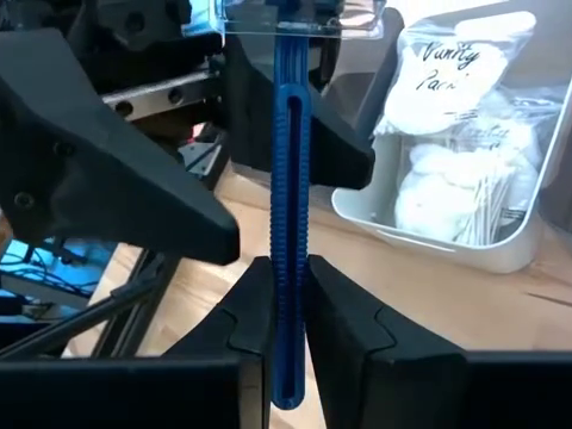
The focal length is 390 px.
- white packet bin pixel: (x=499, y=243)
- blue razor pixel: (x=285, y=179)
